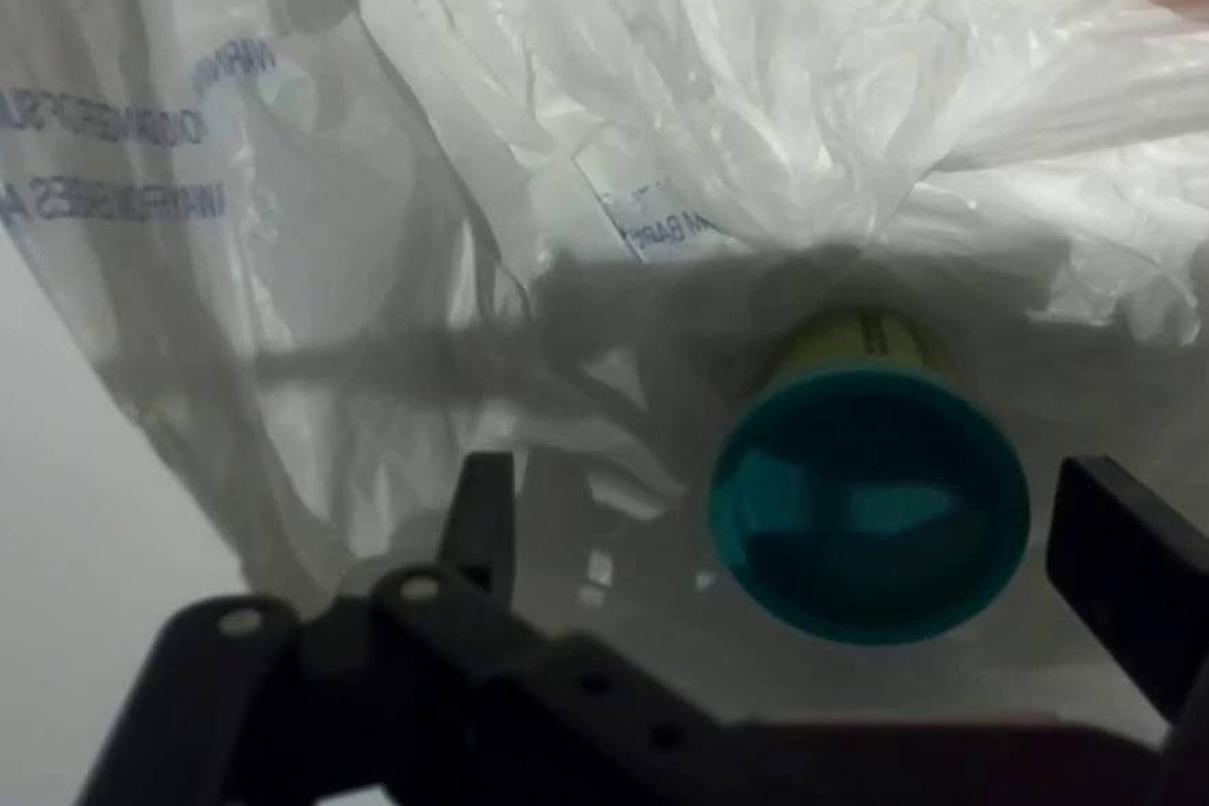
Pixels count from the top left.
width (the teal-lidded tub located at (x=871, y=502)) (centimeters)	5.1
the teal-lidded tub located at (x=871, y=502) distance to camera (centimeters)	17.0
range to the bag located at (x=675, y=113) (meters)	0.199
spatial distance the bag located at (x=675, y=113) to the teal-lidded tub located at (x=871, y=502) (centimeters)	8.4
